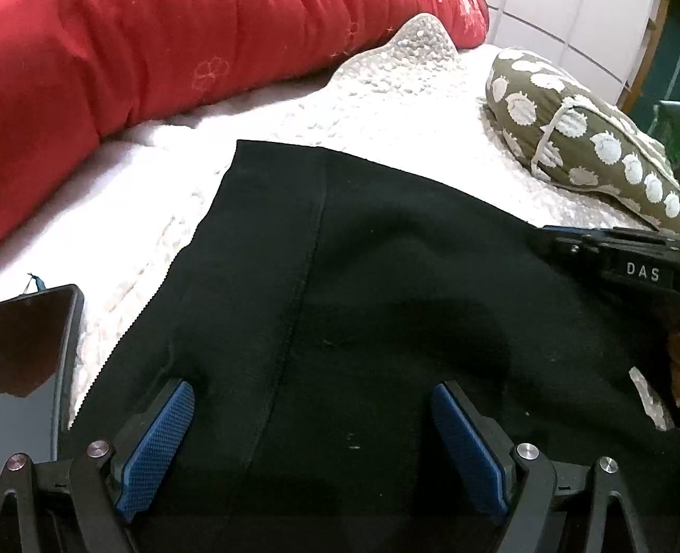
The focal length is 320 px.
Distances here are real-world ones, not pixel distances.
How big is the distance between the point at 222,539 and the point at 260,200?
0.15 meters

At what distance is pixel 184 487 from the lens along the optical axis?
78 millimetres

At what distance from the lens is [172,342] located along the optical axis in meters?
0.10

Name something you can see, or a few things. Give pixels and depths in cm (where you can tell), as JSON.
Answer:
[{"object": "cream dotted bedspread", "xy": [370, 89], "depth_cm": 31.4}, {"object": "long red bolster", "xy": [107, 89], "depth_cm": 14.9}, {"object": "black phone", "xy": [23, 357]}]

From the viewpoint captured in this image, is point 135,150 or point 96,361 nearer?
point 96,361

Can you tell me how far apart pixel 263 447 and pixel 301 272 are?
0.227 feet

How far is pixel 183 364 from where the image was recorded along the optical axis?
0.334 feet

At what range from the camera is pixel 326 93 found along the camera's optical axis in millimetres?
279

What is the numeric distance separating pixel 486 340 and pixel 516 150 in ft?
0.88

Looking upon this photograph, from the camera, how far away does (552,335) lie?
126mm

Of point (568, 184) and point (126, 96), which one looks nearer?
point (126, 96)

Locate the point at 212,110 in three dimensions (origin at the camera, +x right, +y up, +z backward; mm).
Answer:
(-115, 159, -259)

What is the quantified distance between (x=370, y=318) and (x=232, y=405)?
0.06m

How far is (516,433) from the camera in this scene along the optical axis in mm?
103

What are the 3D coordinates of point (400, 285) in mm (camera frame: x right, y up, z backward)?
(25, -4, -132)

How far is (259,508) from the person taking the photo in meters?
0.08

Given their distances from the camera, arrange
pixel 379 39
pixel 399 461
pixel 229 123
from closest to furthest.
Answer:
1. pixel 399 461
2. pixel 229 123
3. pixel 379 39

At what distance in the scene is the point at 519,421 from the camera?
0.10m
